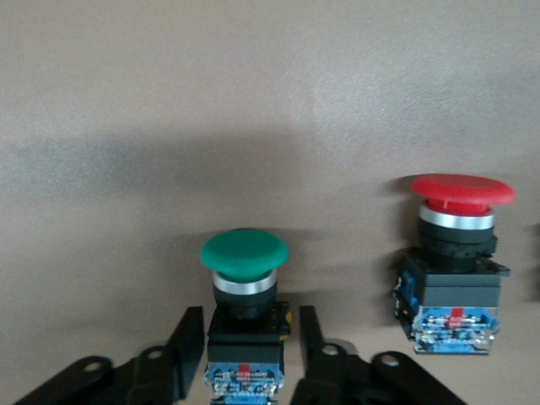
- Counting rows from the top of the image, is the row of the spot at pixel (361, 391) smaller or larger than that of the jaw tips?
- larger
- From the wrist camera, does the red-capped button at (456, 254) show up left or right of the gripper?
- right
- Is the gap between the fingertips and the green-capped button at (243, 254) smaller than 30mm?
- nope
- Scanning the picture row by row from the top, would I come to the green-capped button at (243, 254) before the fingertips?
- yep
